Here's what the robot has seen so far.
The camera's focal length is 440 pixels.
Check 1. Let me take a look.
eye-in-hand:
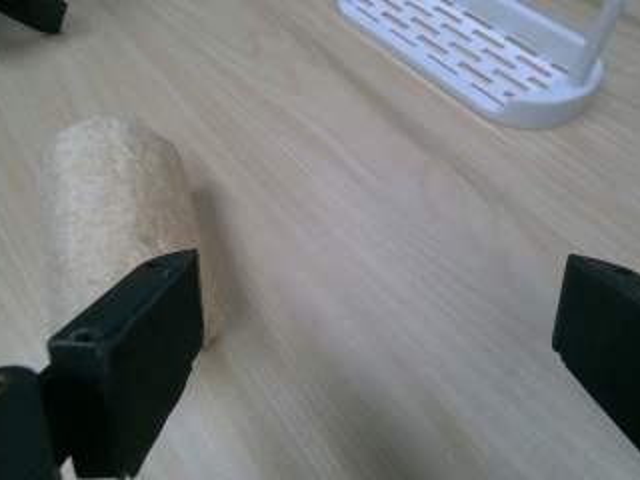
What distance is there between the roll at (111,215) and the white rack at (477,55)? 20.1 cm
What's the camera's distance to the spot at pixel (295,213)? 18.8 cm
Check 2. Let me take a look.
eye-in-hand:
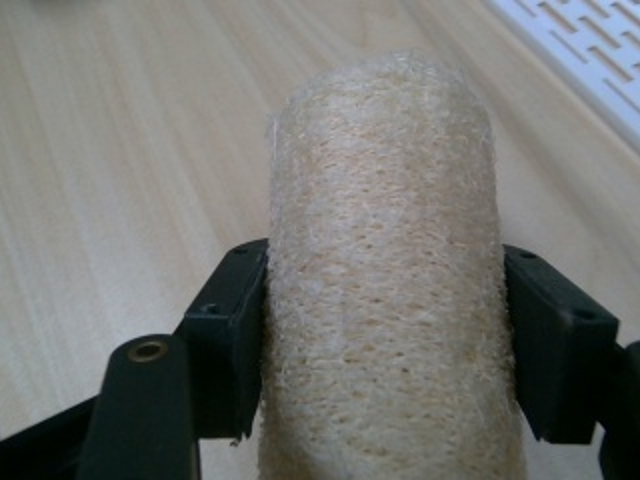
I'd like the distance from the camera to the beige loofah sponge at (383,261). 6.0 cm
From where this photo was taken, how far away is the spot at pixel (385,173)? 6.2 cm
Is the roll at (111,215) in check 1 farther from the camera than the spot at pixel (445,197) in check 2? Yes
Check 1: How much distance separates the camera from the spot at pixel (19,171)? 21.5 cm
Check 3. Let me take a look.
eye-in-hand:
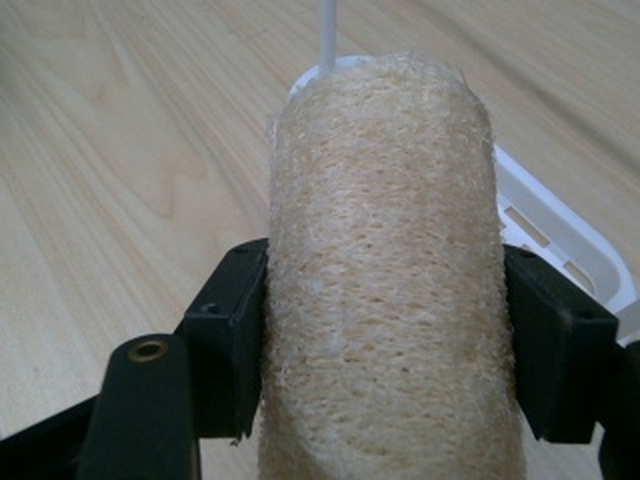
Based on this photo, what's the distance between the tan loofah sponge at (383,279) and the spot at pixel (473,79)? 20.0 cm
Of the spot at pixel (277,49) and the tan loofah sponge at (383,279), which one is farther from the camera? The spot at pixel (277,49)
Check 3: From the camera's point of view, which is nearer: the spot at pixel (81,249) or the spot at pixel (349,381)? The spot at pixel (349,381)
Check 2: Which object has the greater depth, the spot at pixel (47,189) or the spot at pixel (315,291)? The spot at pixel (47,189)
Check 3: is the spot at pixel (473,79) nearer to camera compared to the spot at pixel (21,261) No
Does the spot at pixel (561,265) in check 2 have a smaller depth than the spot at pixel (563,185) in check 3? Yes
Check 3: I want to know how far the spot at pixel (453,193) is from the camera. 6.2 cm
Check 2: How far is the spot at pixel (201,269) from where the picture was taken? 14.3 cm
